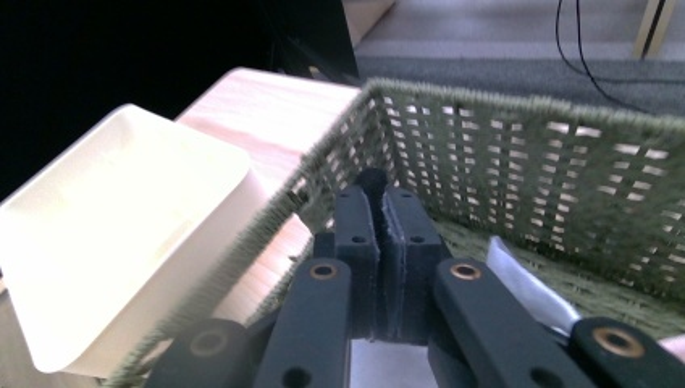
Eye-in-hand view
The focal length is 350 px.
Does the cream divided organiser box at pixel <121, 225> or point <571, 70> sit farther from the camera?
I'd go with point <571, 70>.
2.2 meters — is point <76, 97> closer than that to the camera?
Yes.
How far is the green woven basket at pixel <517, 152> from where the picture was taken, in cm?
Maybe 18.5 centimeters.
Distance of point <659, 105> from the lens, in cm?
Approximately 98.6 centimeters.
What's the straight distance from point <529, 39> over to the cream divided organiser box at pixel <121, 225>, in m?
That's roughly 1.488 meters.
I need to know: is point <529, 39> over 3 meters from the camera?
No.
